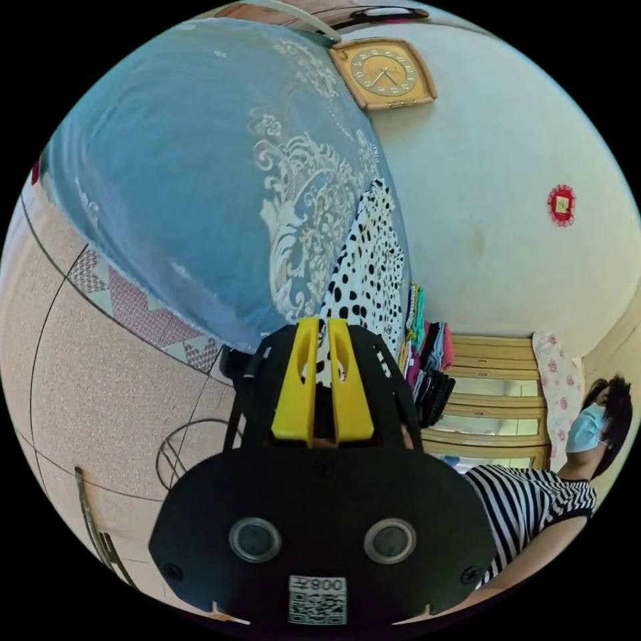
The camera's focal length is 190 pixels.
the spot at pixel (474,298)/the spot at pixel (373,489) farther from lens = The spot at pixel (474,298).
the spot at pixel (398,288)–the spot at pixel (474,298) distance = 1.25m.
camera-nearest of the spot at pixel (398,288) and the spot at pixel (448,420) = The spot at pixel (398,288).
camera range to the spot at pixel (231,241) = 0.19m.
